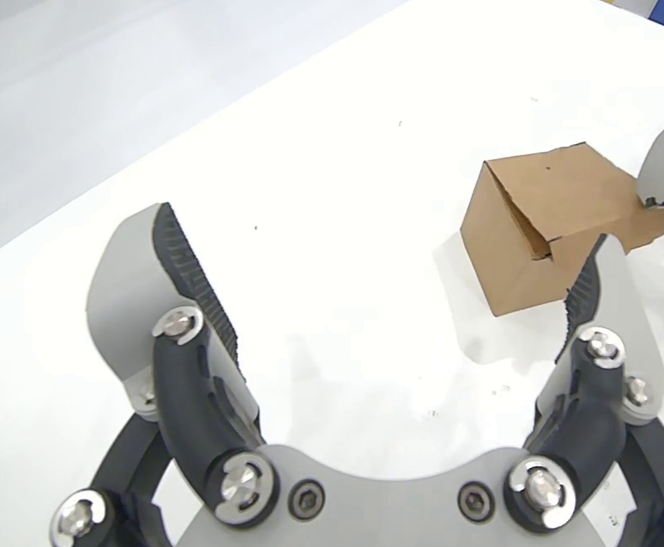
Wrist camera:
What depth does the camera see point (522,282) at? Roughly 9.6 inches.
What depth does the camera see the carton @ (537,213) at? Roughly 8.5 inches.
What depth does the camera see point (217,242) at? Roughly 12.7 inches.
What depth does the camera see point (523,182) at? Roughly 9.1 inches.
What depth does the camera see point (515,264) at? Roughly 9.4 inches.
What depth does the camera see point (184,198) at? Roughly 13.6 inches.
